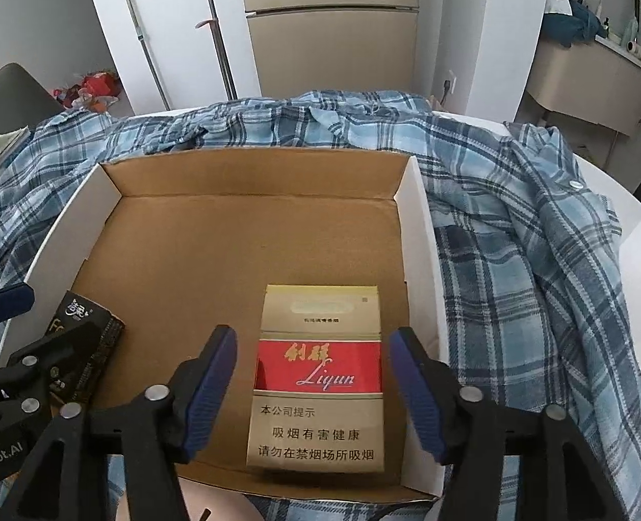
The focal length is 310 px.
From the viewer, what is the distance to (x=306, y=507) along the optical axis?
4.46 inches

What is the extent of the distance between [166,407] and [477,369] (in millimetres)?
150

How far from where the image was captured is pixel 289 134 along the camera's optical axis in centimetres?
25.6

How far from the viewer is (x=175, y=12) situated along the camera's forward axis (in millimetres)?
1012

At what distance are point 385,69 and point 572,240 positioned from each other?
94.2 cm

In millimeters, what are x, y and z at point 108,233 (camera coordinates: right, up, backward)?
(-167, 20, -206)

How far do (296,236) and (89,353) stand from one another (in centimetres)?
14.7

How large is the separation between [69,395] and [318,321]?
147mm

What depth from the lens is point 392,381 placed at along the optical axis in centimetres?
14.7

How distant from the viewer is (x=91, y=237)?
0.197m

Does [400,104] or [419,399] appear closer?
[419,399]

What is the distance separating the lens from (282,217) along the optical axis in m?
0.207

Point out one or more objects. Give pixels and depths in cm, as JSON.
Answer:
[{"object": "tissue pack", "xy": [78, 314], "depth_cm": 14.5}, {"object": "cigarette pack", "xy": [319, 379], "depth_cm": 12.6}]

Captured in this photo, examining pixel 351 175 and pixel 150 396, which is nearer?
pixel 150 396

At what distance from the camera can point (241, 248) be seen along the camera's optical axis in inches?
7.65

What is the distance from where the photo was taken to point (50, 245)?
15.7 centimetres

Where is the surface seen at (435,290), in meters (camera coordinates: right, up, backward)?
(0.050, -0.013, -0.130)

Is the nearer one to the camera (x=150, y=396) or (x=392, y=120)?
(x=150, y=396)
